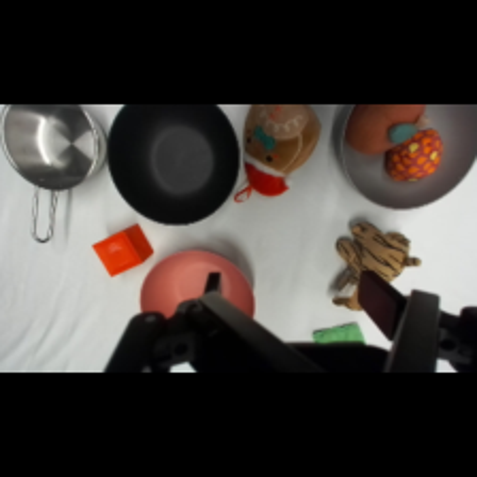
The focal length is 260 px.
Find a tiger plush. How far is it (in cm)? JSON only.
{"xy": [375, 256], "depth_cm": 36.2}
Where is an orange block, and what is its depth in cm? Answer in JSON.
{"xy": [122, 248], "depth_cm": 38.3}
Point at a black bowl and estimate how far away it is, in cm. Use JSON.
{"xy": [173, 160], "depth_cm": 39.6}
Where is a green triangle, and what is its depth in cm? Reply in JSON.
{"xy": [341, 333], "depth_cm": 45.2}
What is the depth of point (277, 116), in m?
0.33
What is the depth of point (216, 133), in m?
0.37
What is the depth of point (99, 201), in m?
0.42
